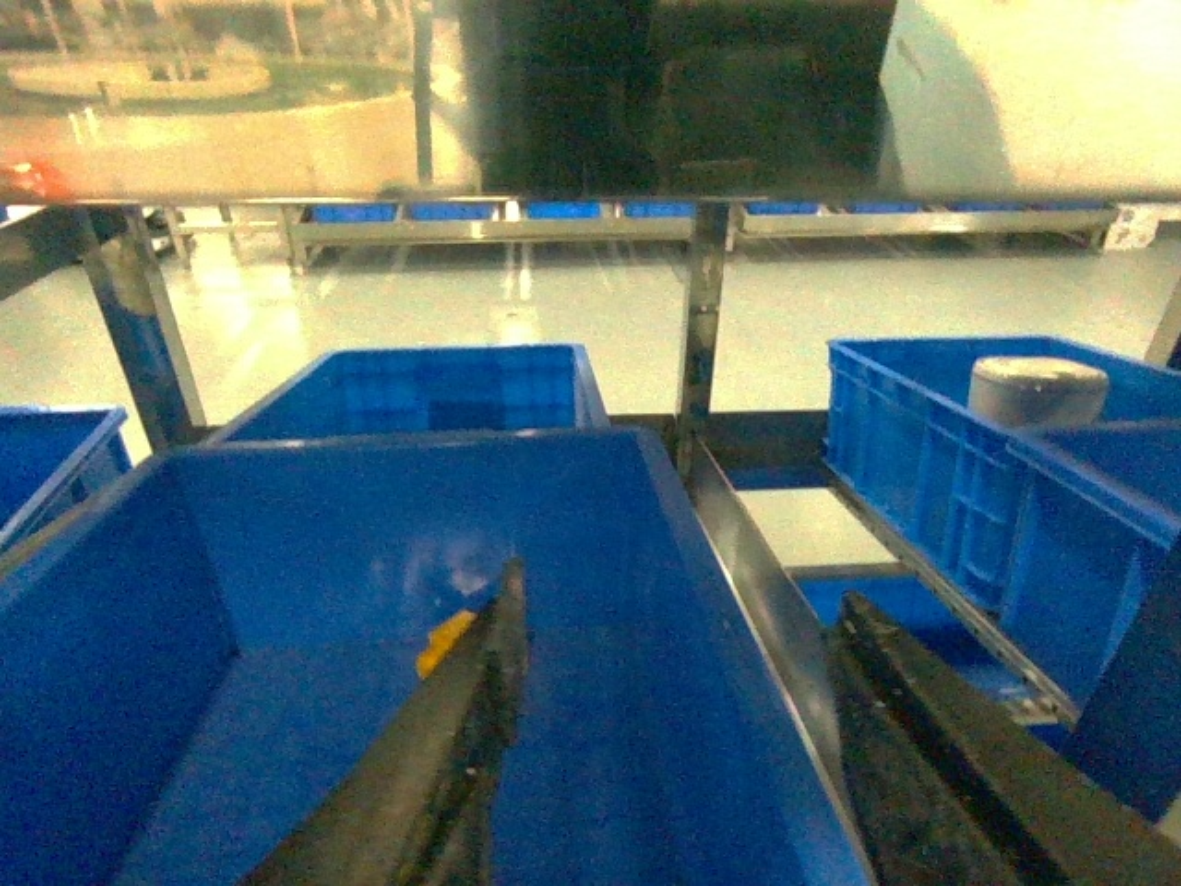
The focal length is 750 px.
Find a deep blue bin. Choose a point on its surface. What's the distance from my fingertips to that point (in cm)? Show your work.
Where the fingertips would meet: at (669, 627), depth ≈ 10.0 cm
Deep blue bin: at (526, 386), depth ≈ 96.9 cm
Forward = object depth − fingertip depth = 96.9 − 10.0 = 86.9 cm
Right of the fingertips ≈ -11.1 cm
Down from the fingertips ≈ -11.7 cm
Distance = √(forward² + right² + down²) = √(86.9² + (-11.1)² + (-11.7)²) = 88.4 cm
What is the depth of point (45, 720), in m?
0.37
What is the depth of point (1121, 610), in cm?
48.1
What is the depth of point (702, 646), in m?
0.34
